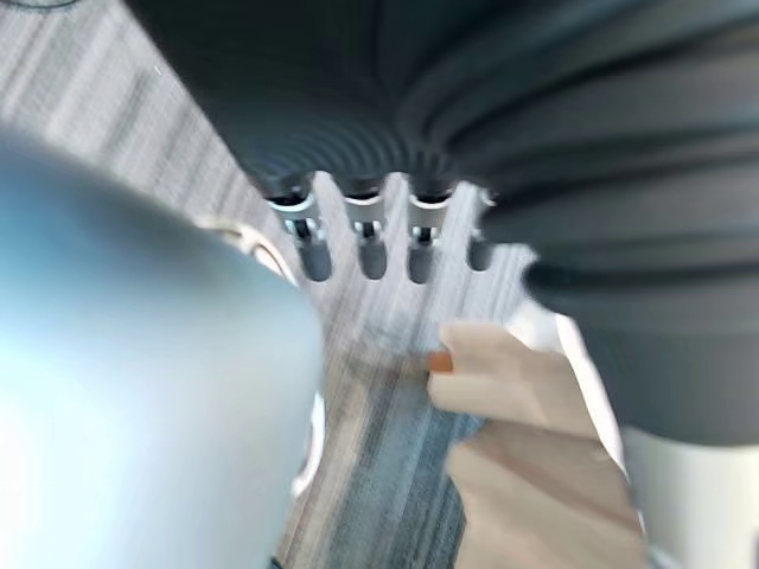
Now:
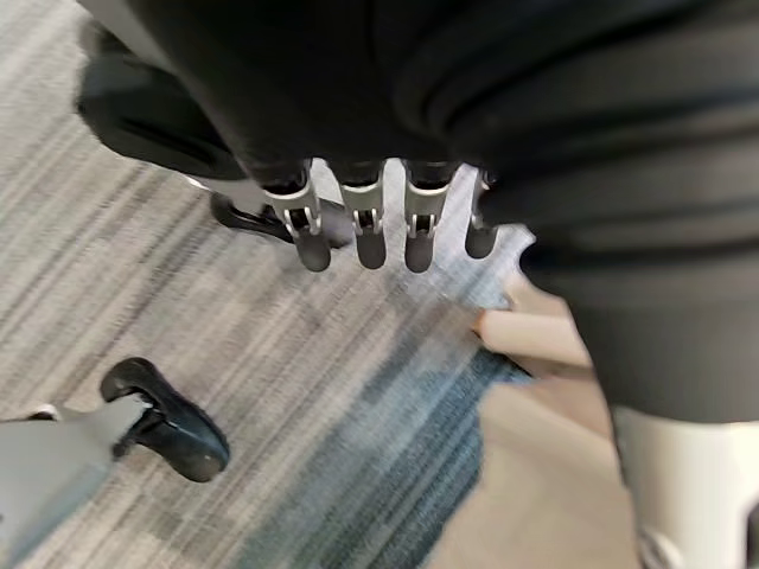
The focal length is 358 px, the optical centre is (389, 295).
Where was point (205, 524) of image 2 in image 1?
out of view
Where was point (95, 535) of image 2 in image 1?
out of view
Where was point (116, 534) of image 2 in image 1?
out of view
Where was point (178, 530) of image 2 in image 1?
out of view
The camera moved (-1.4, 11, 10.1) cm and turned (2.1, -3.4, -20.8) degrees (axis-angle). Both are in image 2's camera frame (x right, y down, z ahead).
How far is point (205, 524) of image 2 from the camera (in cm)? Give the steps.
In image 1: out of view, so can't triangulate
Estimated depth ≈ 53.8 cm
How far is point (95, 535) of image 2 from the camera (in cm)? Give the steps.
In image 1: out of view, so can't triangulate
Estimated depth ≈ 53.2 cm
